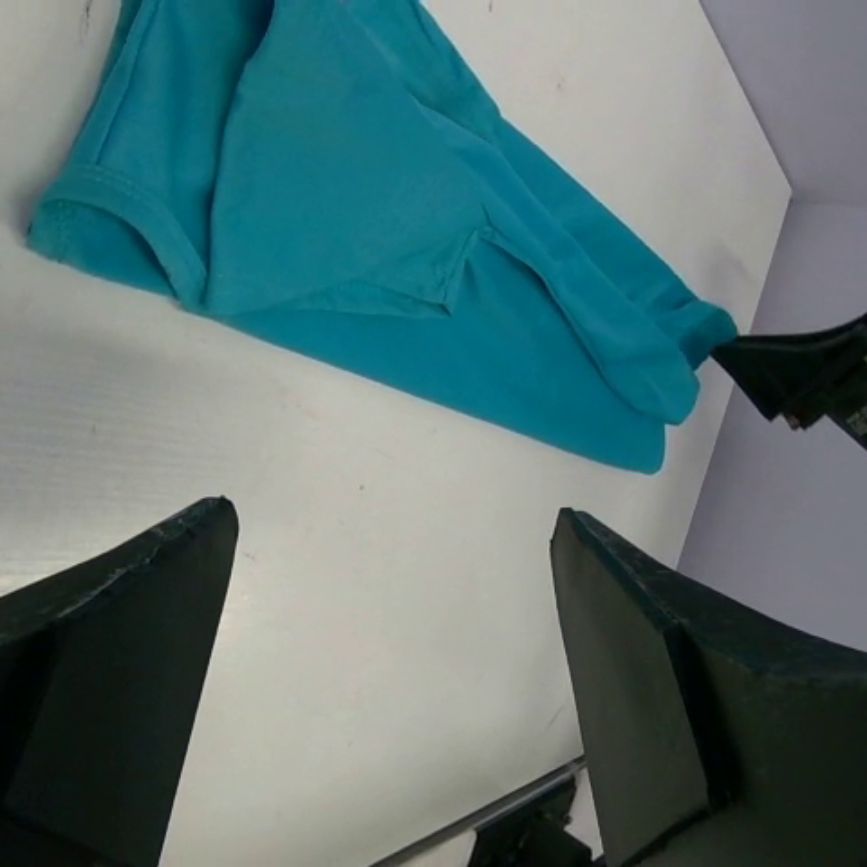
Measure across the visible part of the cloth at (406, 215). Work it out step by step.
Physical span ~ 15.7 cm
Opposite edges: (348, 369), (464, 63)
Span in pixels = sqrt((464 - 348)**2 + (369 - 63)**2) = 327 px
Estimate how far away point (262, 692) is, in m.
0.383
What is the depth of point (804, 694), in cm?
5.2
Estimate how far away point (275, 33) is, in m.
0.245
